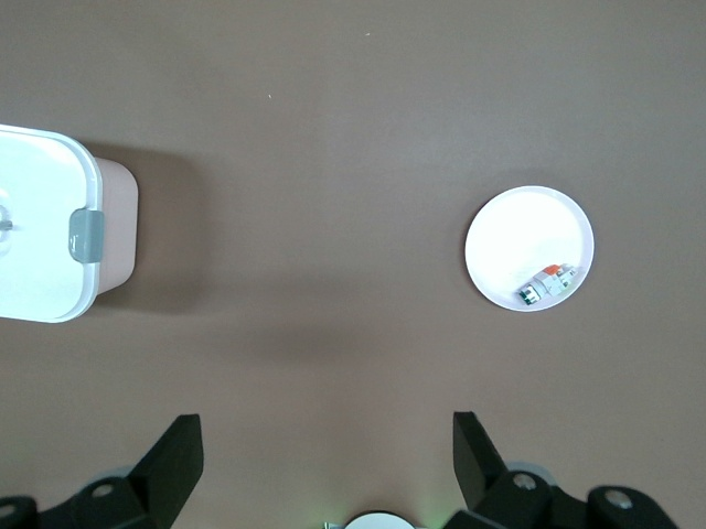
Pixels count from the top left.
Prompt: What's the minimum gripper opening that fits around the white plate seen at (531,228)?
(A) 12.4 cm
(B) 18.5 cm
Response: (B)

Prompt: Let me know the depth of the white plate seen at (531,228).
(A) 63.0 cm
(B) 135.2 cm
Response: (A)

